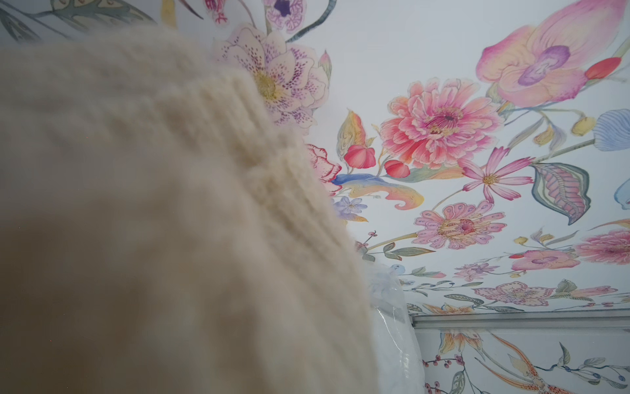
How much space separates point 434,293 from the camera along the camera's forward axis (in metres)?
0.627

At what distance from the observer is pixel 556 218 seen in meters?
0.328

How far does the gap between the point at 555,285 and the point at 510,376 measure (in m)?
0.293

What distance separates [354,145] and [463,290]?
549 mm

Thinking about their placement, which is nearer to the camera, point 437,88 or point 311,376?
point 311,376

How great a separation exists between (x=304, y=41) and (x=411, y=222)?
12.42 inches

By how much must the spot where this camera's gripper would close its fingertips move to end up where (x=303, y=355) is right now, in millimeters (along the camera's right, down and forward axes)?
(-4, 22, 10)

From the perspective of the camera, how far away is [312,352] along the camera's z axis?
10.6 centimetres

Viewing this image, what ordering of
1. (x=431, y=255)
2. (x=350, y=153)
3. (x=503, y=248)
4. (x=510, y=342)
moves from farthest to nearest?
(x=510, y=342) → (x=431, y=255) → (x=503, y=248) → (x=350, y=153)

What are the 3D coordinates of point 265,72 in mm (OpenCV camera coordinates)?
(-45, -109, 213)

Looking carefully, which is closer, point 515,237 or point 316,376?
point 316,376

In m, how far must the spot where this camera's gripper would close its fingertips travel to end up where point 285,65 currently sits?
0.198

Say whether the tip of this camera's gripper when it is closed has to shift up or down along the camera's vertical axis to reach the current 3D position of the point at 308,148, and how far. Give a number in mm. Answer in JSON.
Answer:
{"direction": "up", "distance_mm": 103}

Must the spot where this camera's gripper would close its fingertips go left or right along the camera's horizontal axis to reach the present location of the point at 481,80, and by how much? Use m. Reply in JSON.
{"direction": "right", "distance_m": 0.152}

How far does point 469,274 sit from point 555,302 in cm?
25.2

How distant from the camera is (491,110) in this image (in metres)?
0.218

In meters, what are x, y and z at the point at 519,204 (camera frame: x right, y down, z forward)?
(0.296, 0.016, 0.316)

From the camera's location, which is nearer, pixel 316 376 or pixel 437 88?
pixel 316 376

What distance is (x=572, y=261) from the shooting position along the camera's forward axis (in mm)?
408

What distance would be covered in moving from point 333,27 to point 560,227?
1.433ft

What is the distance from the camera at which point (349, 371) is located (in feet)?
0.526

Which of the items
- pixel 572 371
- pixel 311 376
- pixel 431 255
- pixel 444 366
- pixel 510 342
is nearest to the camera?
pixel 311 376

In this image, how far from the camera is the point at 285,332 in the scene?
0.130 metres

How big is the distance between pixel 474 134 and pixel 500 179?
0.089 meters

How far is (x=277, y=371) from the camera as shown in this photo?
119 mm

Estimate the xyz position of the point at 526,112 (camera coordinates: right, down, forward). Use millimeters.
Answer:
(209, -73, 215)

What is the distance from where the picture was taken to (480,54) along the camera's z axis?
18.2 centimetres
